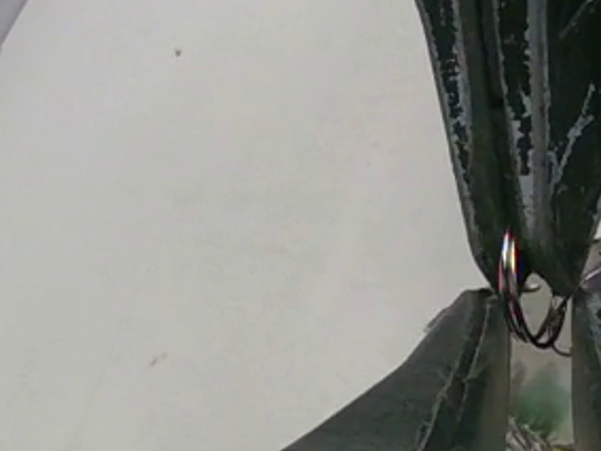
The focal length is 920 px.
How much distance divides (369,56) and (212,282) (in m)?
0.167

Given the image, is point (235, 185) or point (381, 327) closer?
point (381, 327)

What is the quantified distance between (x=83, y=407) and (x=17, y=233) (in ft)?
0.506

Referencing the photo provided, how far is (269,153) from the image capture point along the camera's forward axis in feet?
1.938

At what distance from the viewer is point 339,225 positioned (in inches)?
21.16

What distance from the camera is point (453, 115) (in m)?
0.131

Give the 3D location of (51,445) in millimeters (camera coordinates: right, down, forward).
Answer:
(-135, 125, 581)

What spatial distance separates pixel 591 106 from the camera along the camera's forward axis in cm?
14.2

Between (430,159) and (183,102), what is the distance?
8.06 inches

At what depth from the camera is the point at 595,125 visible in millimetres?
142

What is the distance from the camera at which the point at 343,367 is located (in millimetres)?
494

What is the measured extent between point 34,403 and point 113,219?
0.120 meters

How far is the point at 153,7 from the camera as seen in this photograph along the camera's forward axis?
28.39 inches

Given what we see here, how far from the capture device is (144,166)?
647 mm

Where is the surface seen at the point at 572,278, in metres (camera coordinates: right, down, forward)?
(0.040, 0.008, 0.133)

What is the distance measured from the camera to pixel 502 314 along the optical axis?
13.2 cm

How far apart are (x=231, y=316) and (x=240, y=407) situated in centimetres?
5.6

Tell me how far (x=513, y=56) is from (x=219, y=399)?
16.84 inches

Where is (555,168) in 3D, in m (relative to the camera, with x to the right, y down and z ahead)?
(0.037, -0.008, 0.130)
